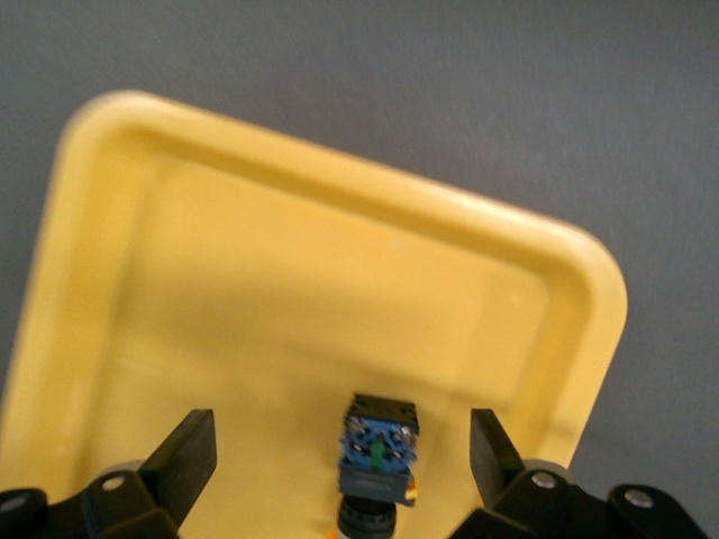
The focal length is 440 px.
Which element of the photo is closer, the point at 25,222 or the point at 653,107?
the point at 653,107

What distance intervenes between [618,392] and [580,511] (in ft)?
0.46

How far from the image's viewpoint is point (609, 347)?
183 millimetres

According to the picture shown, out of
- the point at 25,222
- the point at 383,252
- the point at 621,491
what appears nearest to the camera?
the point at 621,491

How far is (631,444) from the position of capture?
0.22 metres

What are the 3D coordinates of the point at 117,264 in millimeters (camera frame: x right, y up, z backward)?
(-130, 4, -228)

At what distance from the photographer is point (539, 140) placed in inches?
8.14

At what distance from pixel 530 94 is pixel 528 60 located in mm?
16

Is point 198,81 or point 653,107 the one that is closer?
point 653,107

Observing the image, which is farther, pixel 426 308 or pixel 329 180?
pixel 426 308

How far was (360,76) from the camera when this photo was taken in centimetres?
21.2

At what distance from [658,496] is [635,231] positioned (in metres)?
0.15

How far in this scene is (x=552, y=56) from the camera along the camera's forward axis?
20.3 cm

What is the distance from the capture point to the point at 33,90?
230 mm

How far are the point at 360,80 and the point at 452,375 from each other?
15.4 cm

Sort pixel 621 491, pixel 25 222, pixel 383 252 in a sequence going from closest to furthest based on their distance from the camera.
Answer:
pixel 621 491 < pixel 383 252 < pixel 25 222

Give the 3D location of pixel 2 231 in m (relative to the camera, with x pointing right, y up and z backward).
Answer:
(-0.201, 0.022, -0.240)

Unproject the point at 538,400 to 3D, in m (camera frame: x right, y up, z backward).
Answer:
(0.082, -0.060, -0.202)

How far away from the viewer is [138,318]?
0.766 feet

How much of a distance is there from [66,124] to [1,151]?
0.04 metres

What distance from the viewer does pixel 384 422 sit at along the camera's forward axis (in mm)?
199

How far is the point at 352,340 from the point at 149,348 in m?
0.11

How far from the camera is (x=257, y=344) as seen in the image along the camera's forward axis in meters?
0.23
